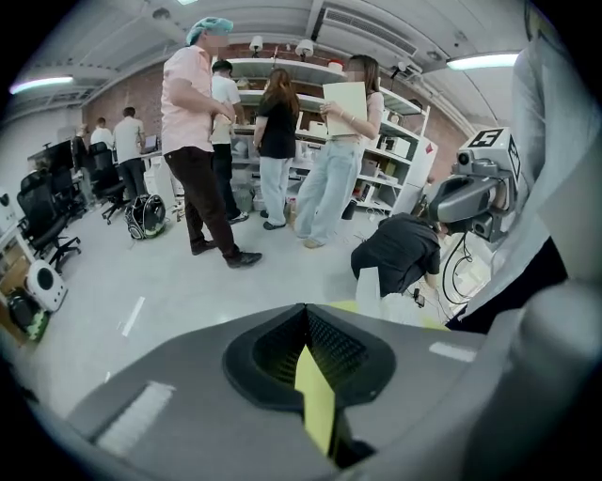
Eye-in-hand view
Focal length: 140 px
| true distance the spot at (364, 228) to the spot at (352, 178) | 1.10 m |
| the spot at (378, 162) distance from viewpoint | 2.21 m |
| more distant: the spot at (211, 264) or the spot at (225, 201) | the spot at (225, 201) |
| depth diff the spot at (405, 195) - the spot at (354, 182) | 1.21 m |
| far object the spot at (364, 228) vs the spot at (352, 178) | the spot at (364, 228) |
